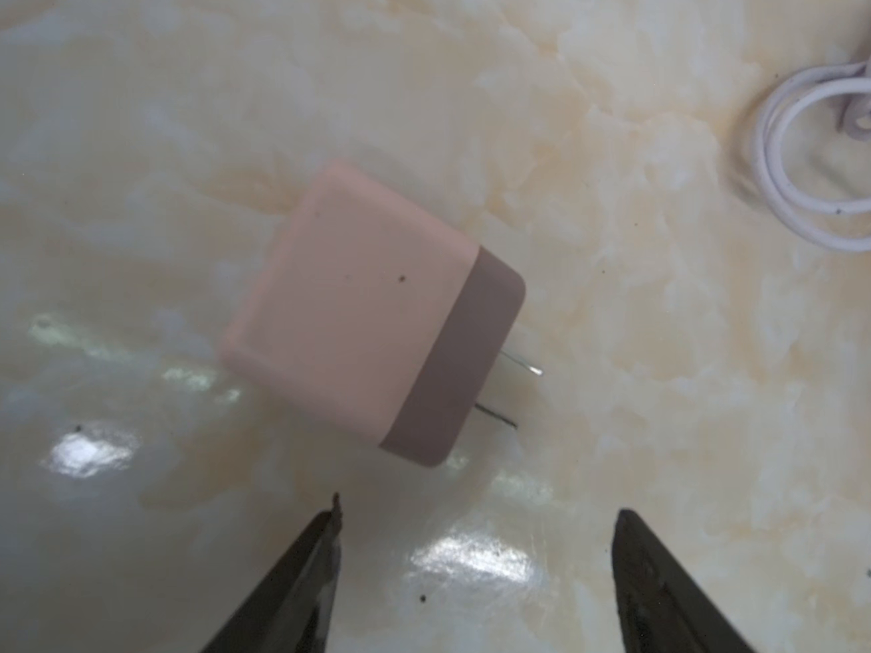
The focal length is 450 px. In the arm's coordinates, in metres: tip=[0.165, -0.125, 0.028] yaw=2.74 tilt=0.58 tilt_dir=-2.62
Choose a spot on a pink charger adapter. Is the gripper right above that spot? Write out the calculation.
Pink charger adapter: pixel (376, 315)
Going straight down, the gripper lands at: (451, 497)
Gap right in the picture ≈ -0.023 m
Gap up in the picture ≈ 0.046 m
Picture right, in the arm's axes = (cos(yaw), sin(yaw)) = (cos(2.74), sin(2.74)) = (-0.920, 0.391)
Picture up, in the arm's axes = (-sin(yaw), cos(yaw)) = (-0.391, -0.920)
Move = gap right × picture right + gap up × picture up = -0.023 × (-0.920, 0.391) + 0.046 × (-0.391, -0.920) = (0.003, -0.051) m
Target = tip + move = (0.165, -0.125) + (0.003, -0.051) = (0.168, -0.176) m
Length of the move = √(0.003² + (-0.051)²) = 0.051 m
Lined up (within 0.02 m)? 0.051 ≥ 0.02, so no
